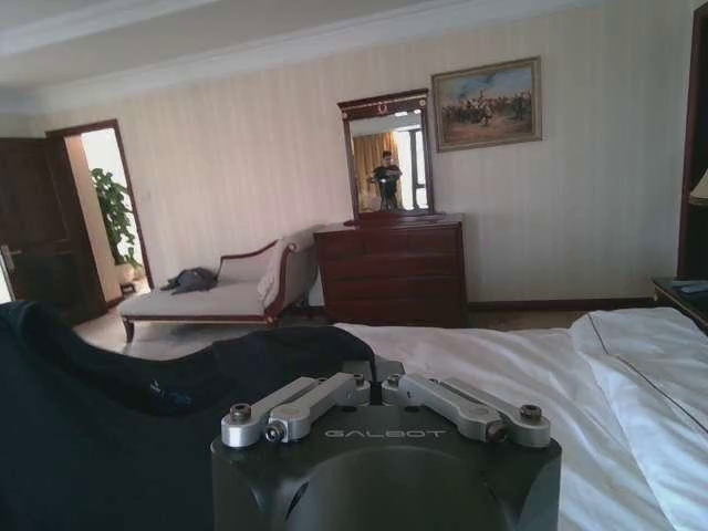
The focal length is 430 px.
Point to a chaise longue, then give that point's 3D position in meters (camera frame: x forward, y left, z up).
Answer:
[220, 292], at (3.883, 1.156, -0.214)

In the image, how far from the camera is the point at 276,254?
3.468 meters

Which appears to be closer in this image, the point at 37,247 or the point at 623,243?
the point at 623,243

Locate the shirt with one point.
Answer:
(112,420)

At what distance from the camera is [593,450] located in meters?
1.050

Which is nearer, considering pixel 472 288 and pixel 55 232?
pixel 472 288

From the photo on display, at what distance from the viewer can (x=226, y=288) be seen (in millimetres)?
4027

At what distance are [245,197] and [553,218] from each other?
2.707 meters

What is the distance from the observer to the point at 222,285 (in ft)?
13.411

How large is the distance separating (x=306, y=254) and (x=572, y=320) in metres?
2.163

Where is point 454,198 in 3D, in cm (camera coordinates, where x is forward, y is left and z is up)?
(359.1, -86.4, 58.2)

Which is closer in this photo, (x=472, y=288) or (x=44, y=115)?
(x=472, y=288)

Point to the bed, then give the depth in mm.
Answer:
(520, 354), 1597 mm

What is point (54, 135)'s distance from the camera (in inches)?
178.47

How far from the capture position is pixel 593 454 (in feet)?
3.404

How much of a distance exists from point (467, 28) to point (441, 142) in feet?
2.773

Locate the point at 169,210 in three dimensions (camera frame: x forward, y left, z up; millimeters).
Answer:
(4373, 1821, 588)

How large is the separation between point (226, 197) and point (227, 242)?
446mm

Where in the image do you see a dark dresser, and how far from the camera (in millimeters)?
(387, 272), 3398 millimeters

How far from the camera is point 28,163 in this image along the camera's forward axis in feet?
14.286

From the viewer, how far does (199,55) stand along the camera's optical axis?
12.715 ft
